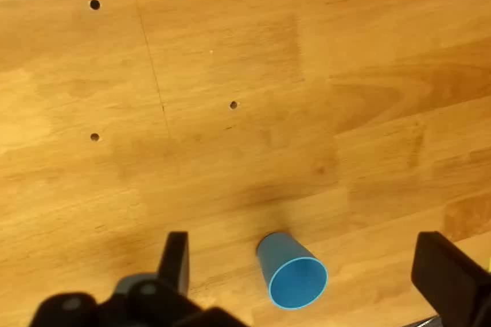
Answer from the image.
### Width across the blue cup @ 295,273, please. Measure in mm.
about 72 millimeters

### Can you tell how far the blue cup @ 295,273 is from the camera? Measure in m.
about 0.565 meters

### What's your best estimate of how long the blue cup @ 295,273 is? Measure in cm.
about 10.1 centimeters

